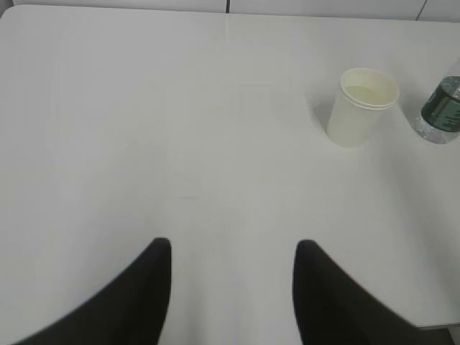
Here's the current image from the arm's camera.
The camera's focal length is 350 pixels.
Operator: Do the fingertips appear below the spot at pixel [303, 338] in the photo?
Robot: No.
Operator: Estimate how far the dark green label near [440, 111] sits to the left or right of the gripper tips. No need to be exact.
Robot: Maybe 11 inches to the right.
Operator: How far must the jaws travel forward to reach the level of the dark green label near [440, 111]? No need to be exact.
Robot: Estimated 14 inches.
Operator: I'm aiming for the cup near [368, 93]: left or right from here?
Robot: The cup near [368, 93]? right.
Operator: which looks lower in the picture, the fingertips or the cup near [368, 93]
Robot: The fingertips are lower in the picture.
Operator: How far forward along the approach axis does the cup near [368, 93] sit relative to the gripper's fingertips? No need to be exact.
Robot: Approx. 14 inches.
